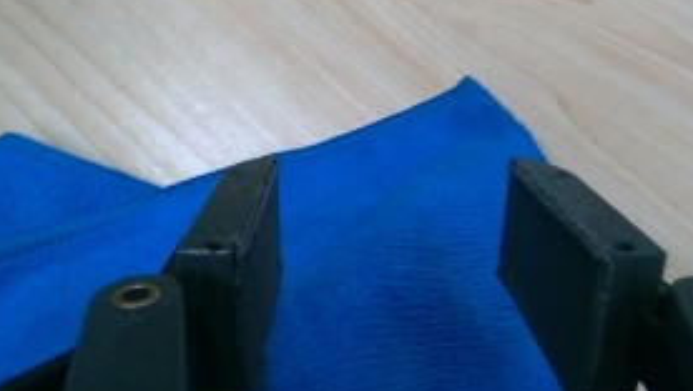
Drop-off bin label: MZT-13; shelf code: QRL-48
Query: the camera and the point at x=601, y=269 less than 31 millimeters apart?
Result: No
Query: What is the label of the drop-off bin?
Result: The drop-off bin label is MZT-13.
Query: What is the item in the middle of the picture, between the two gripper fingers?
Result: It is a blue cloth.
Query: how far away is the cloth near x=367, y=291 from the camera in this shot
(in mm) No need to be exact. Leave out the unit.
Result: 152
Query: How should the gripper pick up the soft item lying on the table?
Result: Pinch a raised fold or an edge of it gently between the fingers and lift slowly.
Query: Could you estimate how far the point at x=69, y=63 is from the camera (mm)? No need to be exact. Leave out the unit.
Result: 202
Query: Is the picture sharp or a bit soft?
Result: The picture is a bit soft and grainy, with little fine detail.
